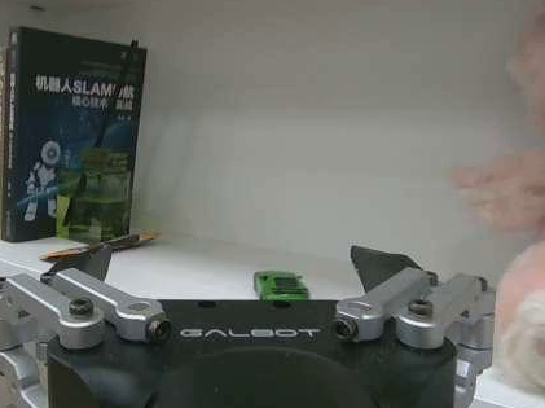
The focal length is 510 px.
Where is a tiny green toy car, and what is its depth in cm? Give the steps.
Location: (280, 284)
Opposite edges: (254, 286), (306, 286)
Span in the image = 306 − 254 = 52 px
True span ≈ 4.1 cm
Distance = focal length × true span ÷ span in the image = 510 × 4.1 ÷ 52 = 40.2 cm
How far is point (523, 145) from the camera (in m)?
0.452
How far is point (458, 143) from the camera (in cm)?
48.5
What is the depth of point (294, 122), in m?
0.590
